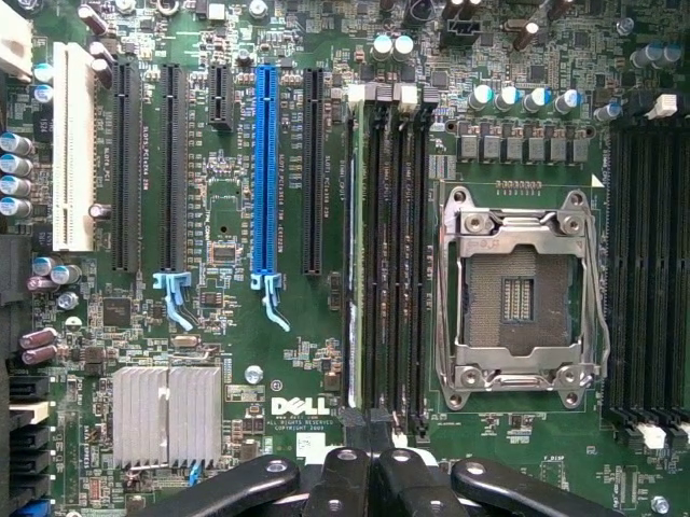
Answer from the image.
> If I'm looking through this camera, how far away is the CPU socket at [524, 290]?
Around 19.7cm.
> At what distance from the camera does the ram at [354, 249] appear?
Around 17.7cm.
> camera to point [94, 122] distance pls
Around 18.6cm.
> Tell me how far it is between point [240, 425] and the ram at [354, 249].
Around 9.7cm.
